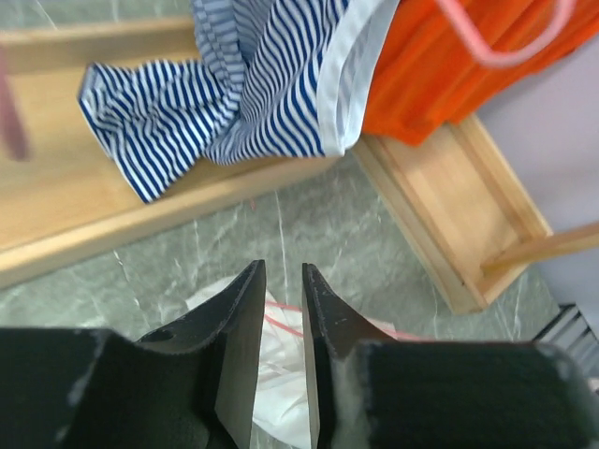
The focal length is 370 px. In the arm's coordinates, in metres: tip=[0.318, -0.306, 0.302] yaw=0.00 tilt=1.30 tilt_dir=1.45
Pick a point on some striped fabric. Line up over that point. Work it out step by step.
Striped fabric: at (277, 88)
Spot straight below the gripper: (188, 336)
Gap right in the picture ~ 0.011 m
Gap up in the picture ~ 0.146 m
Picture right, in the arm's axes = (cos(yaw), sin(yaw)) = (cos(0.00), sin(0.00)) = (1.000, 0.000)
Picture up, in the arm's axes = (-sin(yaw), cos(yaw)) = (0.000, 1.000)
Move = gap right * picture right + gap up * picture up = 0.011 * (1.000, 0.000) + 0.146 * (0.000, 1.000) = (0.011, 0.146) m
Goal = tip + move = (0.318, -0.306) + (0.011, 0.146) = (0.329, -0.160) m
Distance to move = sqrt(0.011**2 + 0.146**2) = 0.146 m
Lined up before the move (within 0.02 m)? 0.146 >= 0.02, so no
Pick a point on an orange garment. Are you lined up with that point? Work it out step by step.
Orange garment: at (429, 83)
Spot straight below the gripper: (188, 336)
Gap right in the picture ~ 0.165 m
Gap up in the picture ~ 0.218 m
Picture right, in the arm's axes = (cos(yaw), sin(yaw)) = (cos(0.00), sin(0.00)) = (1.000, 0.000)
Picture up, in the arm's axes = (-sin(yaw), cos(yaw)) = (0.000, 1.000)
Move = gap right * picture right + gap up * picture up = 0.165 * (1.000, 0.000) + 0.218 * (0.000, 1.000) = (0.165, 0.218) m
Goal = tip + move = (0.318, -0.306) + (0.165, 0.218) = (0.483, -0.088) m
Distance to move = sqrt(0.165**2 + 0.218**2) = 0.273 m
Lined up (within 0.02 m)? 0.273 >= 0.02, so no
